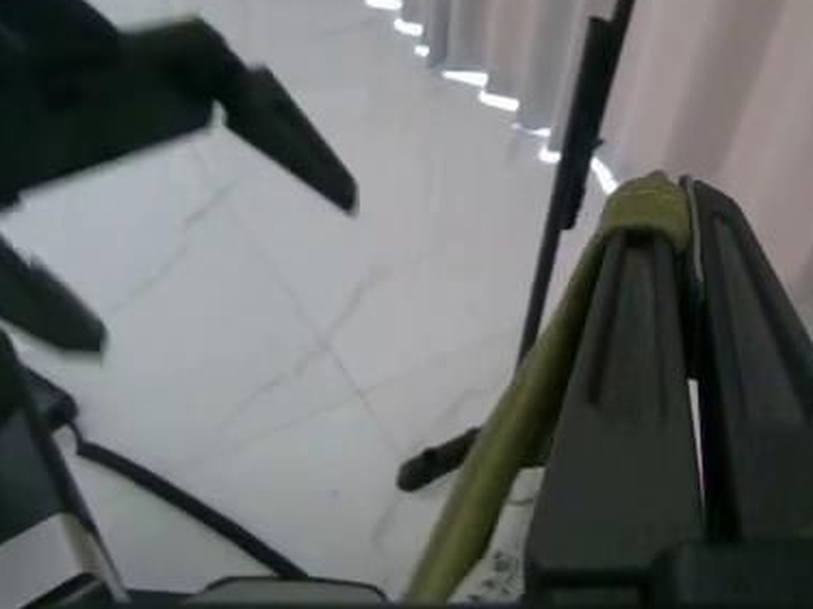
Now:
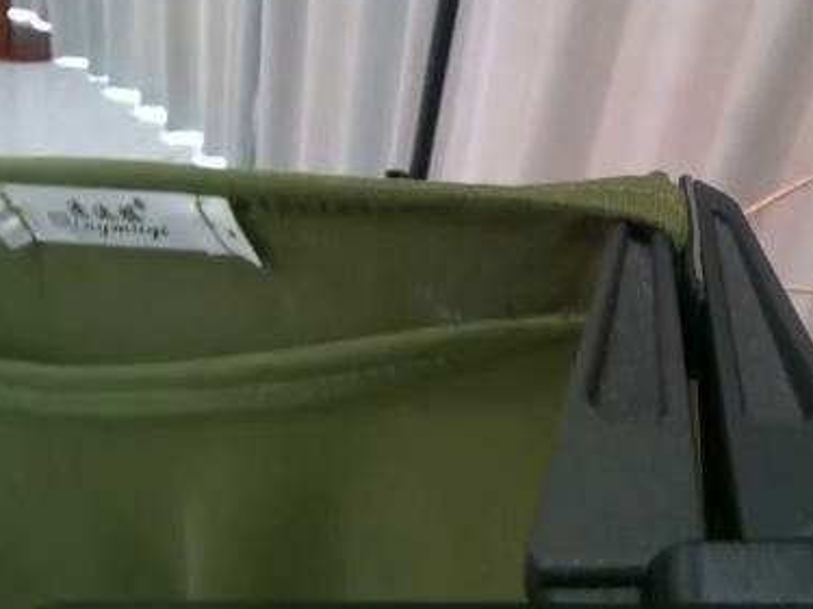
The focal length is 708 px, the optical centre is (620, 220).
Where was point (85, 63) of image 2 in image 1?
out of view
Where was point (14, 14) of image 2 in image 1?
out of view
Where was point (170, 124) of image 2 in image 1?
out of view
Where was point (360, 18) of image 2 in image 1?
out of view
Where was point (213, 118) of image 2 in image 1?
out of view
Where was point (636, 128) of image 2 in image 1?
out of view
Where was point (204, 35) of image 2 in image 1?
out of view
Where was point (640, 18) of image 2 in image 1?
out of view
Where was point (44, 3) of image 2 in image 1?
out of view
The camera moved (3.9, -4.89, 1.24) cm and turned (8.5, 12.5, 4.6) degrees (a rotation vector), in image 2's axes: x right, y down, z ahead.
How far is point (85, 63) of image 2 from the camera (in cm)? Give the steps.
Match in image 1: out of view, so can't triangulate
Estimated depth ≈ 239.6 cm
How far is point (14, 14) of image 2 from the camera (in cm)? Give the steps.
Match in image 1: out of view, so can't triangulate
Estimated depth ≈ 248.9 cm
